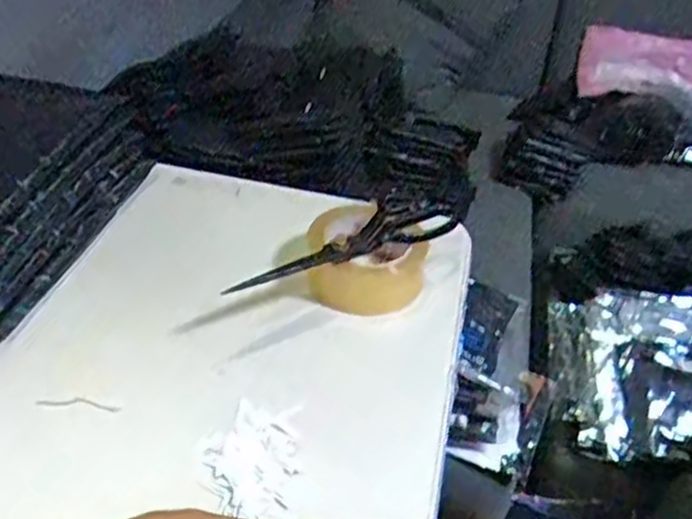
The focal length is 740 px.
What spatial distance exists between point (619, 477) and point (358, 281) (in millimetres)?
629

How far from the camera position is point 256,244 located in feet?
2.54

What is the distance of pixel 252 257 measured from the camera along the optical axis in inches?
30.07

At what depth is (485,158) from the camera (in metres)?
1.48

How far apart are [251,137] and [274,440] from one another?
0.67 m

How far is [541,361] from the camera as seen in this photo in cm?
110.6

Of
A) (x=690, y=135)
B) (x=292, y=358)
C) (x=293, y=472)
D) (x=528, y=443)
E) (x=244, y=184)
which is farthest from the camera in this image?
(x=690, y=135)

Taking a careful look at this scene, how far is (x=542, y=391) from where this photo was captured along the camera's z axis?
1.08m

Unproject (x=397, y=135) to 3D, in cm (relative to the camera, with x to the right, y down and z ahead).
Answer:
(8.4, -20.1, 120.4)

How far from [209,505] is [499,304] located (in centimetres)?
58.2

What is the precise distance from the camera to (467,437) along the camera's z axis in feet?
3.19

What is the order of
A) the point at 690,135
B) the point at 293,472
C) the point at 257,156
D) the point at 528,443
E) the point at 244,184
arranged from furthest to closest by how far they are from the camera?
1. the point at 690,135
2. the point at 257,156
3. the point at 528,443
4. the point at 244,184
5. the point at 293,472

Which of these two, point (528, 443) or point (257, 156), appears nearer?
point (528, 443)

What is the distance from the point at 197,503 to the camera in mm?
534

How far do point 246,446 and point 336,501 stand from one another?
0.08 meters

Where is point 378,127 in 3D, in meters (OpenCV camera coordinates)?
(0.054, -0.218, 1.227)

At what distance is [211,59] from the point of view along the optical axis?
1.10 meters

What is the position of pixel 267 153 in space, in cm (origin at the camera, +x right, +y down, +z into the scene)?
(-11.9, -16.1, 112.8)

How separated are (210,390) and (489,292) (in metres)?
0.51

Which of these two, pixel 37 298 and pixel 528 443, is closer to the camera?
pixel 37 298

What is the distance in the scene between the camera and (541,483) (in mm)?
1125

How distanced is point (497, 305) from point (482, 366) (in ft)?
0.36

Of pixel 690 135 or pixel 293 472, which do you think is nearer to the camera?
pixel 293 472
